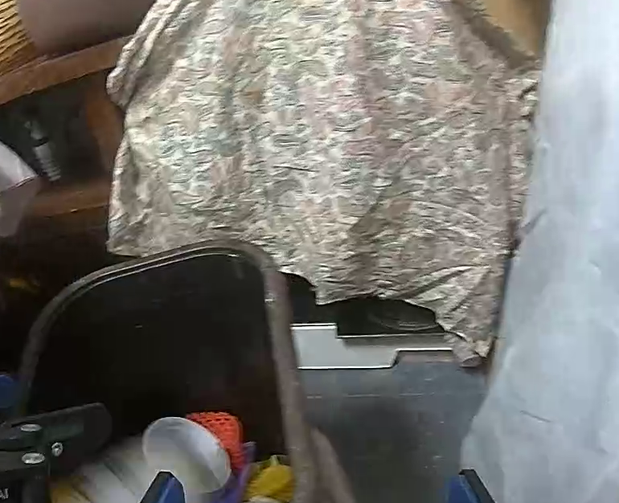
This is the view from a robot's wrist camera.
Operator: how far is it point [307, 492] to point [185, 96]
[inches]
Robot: 21.1 inches.
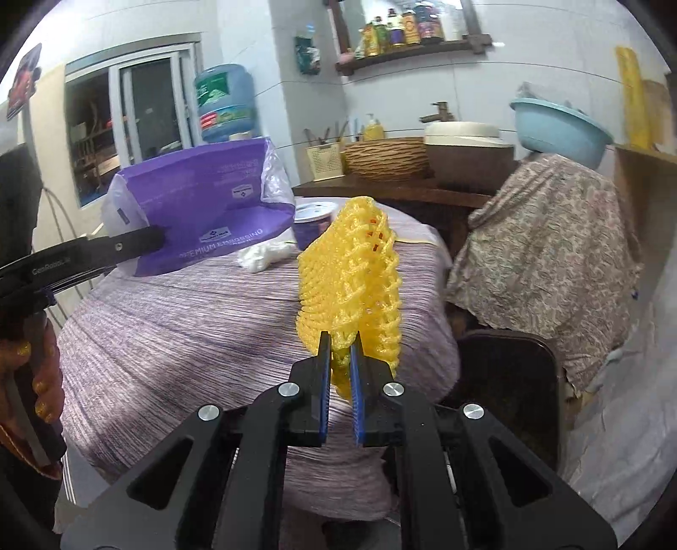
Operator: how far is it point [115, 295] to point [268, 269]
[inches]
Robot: 13.9 inches.
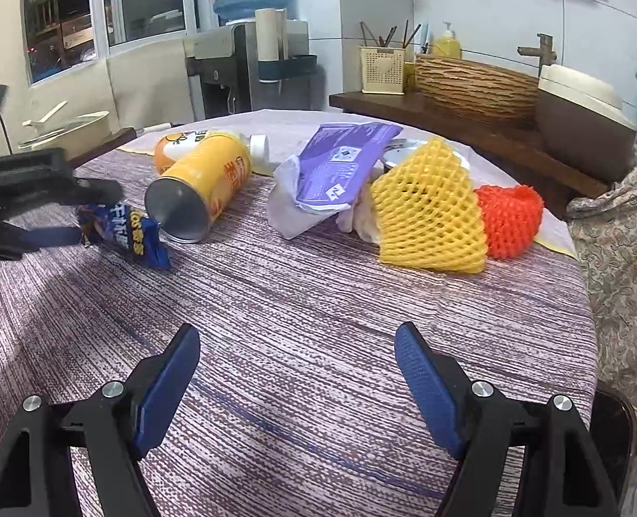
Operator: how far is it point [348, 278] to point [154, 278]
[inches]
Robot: 6.1 inches.
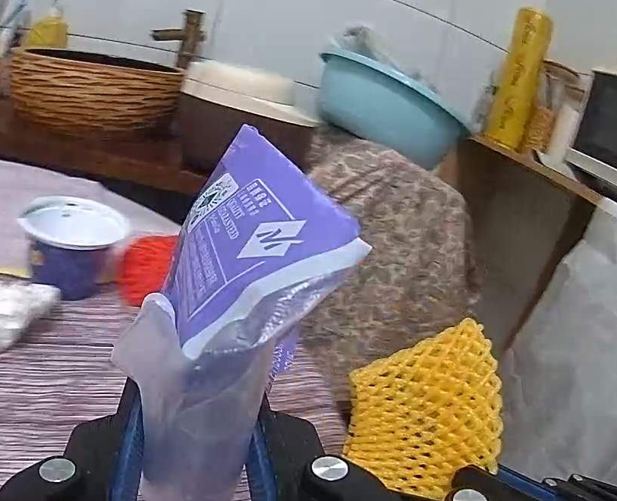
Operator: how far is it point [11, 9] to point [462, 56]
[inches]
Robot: 48.4 inches.
